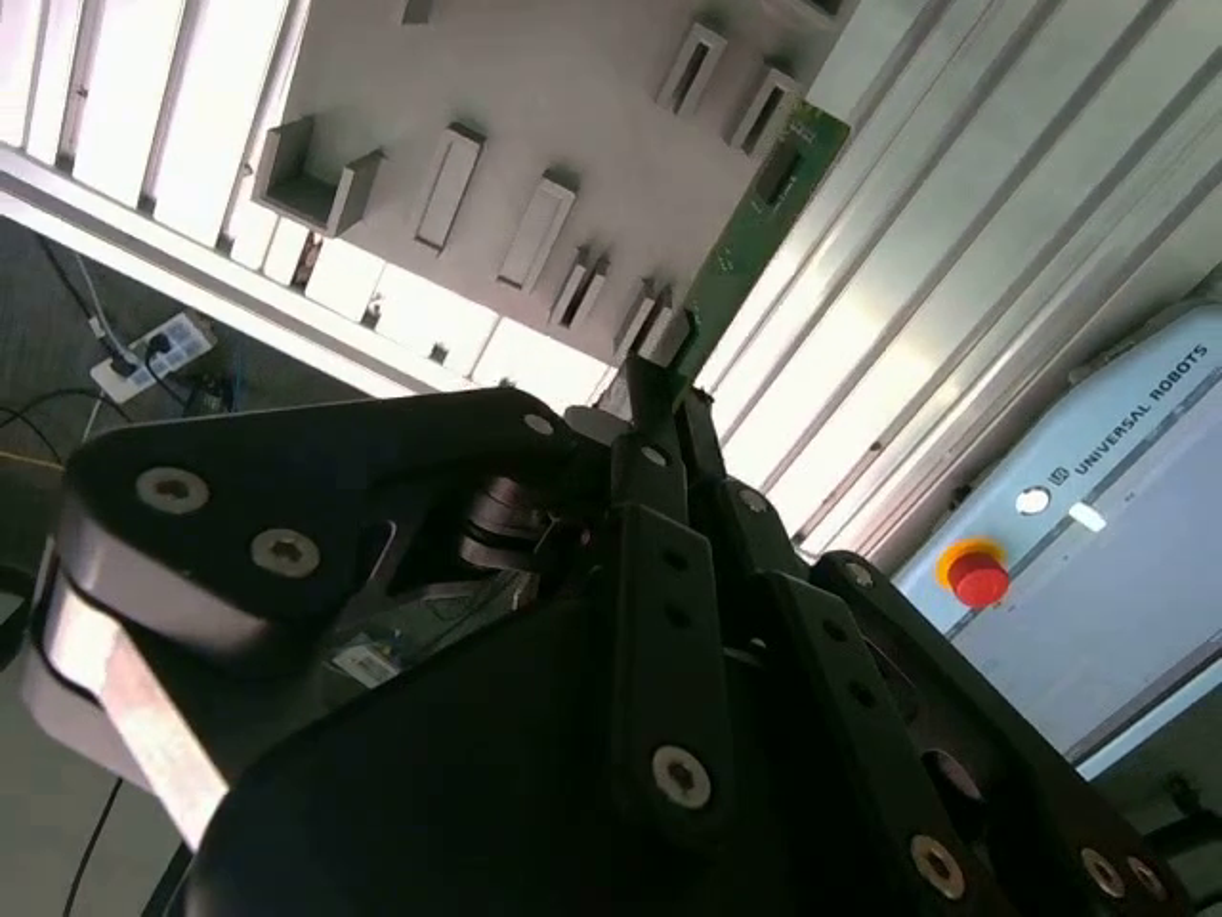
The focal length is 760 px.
**gripper aperture needed for the red stop button at column 978, row 577 (millimetres)? Reply in plain English.**
The span of the red stop button at column 978, row 577 from edge to edge is 31 mm.

